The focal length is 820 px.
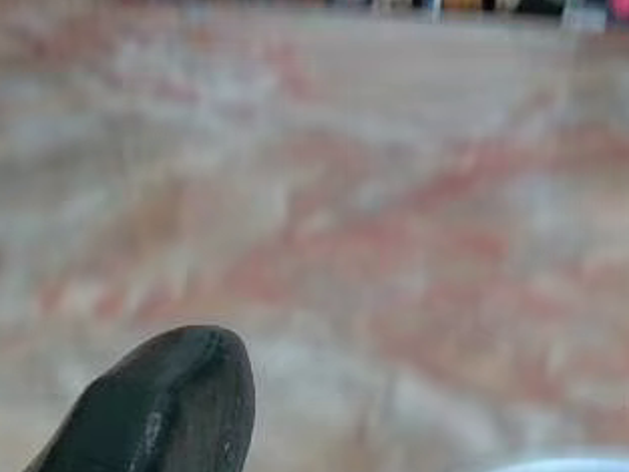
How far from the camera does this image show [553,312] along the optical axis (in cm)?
34.8

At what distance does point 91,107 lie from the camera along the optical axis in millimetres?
566

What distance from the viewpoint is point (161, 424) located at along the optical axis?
72 millimetres

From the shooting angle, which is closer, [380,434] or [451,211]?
[380,434]

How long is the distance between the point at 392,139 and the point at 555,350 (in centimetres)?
24.1

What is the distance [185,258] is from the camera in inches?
15.07

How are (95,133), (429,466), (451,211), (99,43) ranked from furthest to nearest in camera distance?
(99,43) > (95,133) > (451,211) > (429,466)

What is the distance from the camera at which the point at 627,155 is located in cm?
52.1

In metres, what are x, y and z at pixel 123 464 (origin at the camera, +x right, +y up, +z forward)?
(-0.015, -0.019, 0.066)

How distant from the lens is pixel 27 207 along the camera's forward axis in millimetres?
427

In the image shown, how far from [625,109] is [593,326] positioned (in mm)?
326

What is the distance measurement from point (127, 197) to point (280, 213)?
0.08m

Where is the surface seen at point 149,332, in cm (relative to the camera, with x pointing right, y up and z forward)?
(-6.4, -3.9, 32.8)

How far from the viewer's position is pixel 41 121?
0.54 meters

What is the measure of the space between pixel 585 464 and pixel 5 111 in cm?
46.7

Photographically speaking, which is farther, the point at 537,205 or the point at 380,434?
the point at 537,205

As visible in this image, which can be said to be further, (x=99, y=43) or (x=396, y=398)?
(x=99, y=43)

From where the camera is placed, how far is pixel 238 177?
46.9 cm

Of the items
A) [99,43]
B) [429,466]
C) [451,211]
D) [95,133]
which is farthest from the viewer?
[99,43]

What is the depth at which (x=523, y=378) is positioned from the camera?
0.30 m

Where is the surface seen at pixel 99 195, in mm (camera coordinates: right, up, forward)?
(-111, 20, 442)

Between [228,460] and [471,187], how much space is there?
1.276 feet

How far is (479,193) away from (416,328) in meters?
0.15
